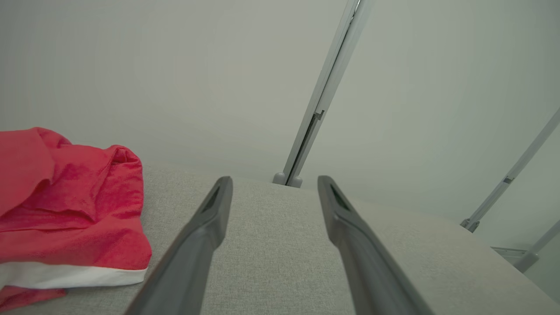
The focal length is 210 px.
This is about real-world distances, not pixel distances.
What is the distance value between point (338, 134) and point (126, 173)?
0.664 meters

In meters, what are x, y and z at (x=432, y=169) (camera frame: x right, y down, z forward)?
(0.658, 0.008, 0.913)

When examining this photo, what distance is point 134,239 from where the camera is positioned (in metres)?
0.199

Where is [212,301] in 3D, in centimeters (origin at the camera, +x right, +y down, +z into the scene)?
(-6.6, 13.1, 20.6)

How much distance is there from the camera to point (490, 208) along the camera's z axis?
107.1 centimetres

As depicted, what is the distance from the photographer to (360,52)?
0.647 m

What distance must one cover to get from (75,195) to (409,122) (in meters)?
0.914

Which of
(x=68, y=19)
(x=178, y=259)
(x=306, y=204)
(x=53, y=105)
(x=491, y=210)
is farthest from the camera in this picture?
(x=491, y=210)

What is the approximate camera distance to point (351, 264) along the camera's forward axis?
2.65 inches

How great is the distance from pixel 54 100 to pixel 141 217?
0.620m

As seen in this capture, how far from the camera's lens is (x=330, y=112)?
0.726 metres

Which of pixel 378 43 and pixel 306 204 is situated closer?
pixel 306 204

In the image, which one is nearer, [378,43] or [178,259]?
[178,259]

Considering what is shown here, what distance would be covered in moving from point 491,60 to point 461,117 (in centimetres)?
20.8

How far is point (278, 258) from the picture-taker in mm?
278

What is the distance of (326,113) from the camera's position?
726mm

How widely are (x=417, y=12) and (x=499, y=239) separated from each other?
1.406 metres

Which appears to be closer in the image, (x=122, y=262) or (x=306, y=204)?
(x=122, y=262)

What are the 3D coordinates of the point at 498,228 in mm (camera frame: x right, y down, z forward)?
(1239, 344, 1161)

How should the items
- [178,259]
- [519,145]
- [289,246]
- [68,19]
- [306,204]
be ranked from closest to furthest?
[178,259] < [289,246] < [306,204] < [68,19] < [519,145]

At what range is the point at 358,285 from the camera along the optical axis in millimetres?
62

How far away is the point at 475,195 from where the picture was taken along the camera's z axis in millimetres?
1033

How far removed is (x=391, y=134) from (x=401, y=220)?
1.330 ft
